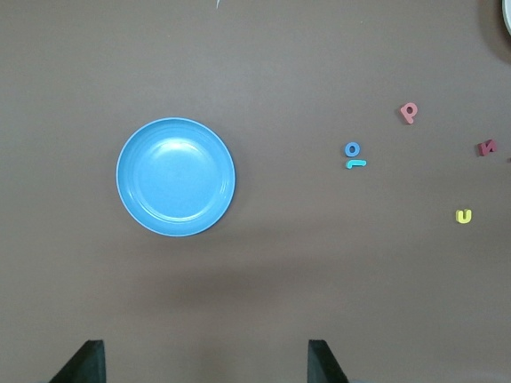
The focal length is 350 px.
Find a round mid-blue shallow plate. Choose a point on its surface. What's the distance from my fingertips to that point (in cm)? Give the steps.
Where the fingertips would meet: pixel (207, 347), depth ≈ 16.4 cm
Round mid-blue shallow plate: pixel (174, 168), depth ≈ 58.6 cm
Ahead = object depth − fingertip depth = 58.6 − 16.4 = 42.2 cm
Right of the fingertips ≈ -8.3 cm
Down from the fingertips ≈ -14.5 cm
Distance = √(ahead² + right² + down²) = √(42.2² + (-8.3)² + (-14.5)²) = 45.4 cm
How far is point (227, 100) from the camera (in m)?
0.572
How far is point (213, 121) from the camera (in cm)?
57.8
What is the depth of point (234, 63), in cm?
56.0
